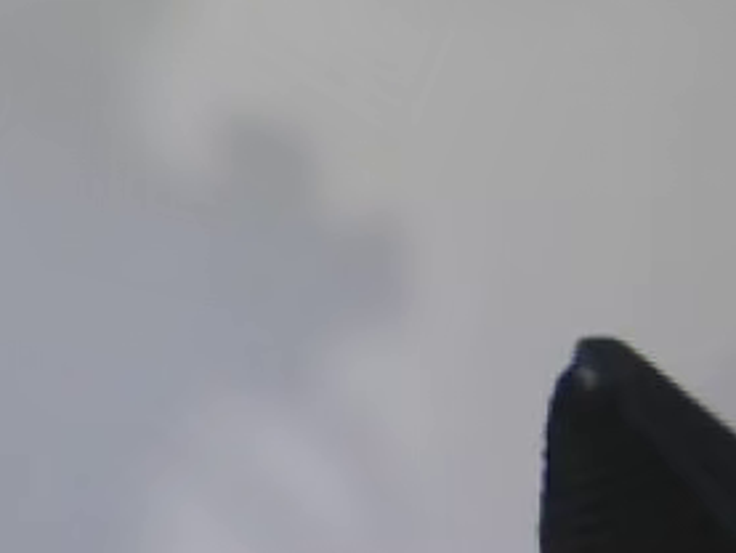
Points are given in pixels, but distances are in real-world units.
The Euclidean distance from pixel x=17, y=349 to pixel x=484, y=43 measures 6.0 in.
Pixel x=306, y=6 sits 14.0 in from the camera.
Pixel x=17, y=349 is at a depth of 12.5 in.
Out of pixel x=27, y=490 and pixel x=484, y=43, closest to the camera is pixel x=27, y=490.
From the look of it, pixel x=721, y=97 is 14.7 in from the camera.
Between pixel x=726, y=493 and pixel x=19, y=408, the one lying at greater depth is pixel x=19, y=408.
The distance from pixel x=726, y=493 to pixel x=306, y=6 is 11.0 in.
